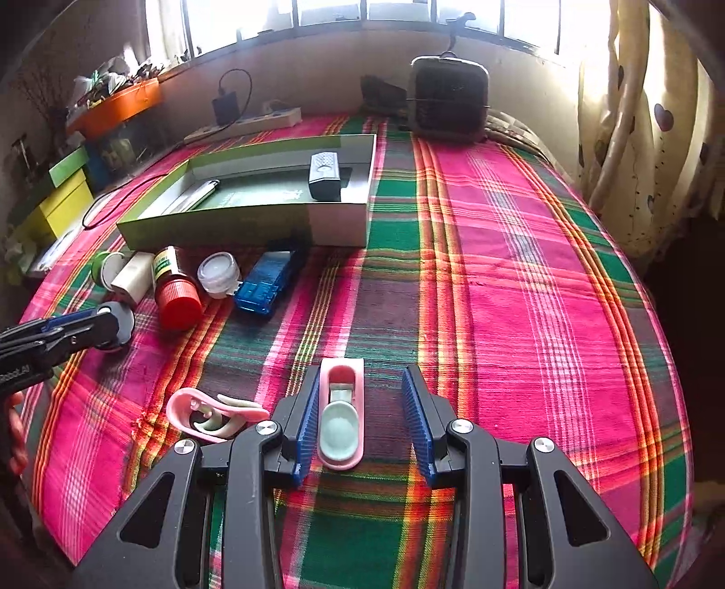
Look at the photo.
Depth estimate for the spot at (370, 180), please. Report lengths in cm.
18.4 cm
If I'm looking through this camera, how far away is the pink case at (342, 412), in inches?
4.3 in
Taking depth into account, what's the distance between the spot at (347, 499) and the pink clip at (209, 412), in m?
0.071 m
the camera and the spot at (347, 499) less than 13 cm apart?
Yes
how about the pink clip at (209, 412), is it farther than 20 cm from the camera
No
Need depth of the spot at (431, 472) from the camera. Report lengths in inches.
2.6 in
